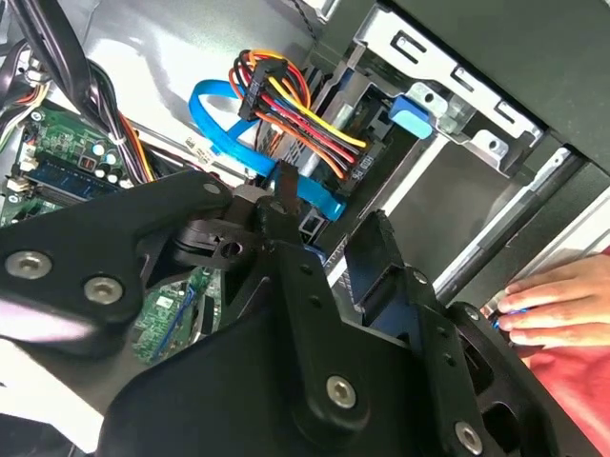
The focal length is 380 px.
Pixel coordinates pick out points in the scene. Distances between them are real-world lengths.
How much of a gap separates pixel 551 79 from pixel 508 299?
1.095 ft

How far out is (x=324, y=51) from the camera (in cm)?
11.8

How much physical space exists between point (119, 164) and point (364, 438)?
0.28 meters

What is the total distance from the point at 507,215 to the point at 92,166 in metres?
0.27

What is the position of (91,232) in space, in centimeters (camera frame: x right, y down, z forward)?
(-4.3, 0.1, 7.5)

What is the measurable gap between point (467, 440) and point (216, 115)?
277 mm

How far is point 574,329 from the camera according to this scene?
37.2cm

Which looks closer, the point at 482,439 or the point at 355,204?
the point at 482,439

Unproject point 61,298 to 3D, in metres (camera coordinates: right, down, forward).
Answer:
(-0.040, 0.012, 0.061)

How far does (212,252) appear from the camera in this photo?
107mm

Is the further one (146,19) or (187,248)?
(146,19)

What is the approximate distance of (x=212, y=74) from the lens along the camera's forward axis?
0.906 feet

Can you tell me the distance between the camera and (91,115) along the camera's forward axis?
8.14 inches

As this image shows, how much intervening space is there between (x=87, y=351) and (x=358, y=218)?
127mm

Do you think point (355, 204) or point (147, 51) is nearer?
point (355, 204)

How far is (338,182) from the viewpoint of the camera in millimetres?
157

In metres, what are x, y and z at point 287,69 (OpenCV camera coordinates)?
(-0.007, -0.064, 0.154)

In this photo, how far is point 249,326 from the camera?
78mm

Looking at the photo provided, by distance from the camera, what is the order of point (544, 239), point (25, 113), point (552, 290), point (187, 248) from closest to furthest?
point (187, 248)
point (544, 239)
point (25, 113)
point (552, 290)

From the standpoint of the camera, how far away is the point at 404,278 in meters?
0.12

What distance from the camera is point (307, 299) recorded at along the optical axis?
0.08 meters

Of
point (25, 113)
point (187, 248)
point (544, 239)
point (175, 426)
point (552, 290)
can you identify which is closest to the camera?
point (175, 426)

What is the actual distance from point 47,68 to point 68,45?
0.123ft
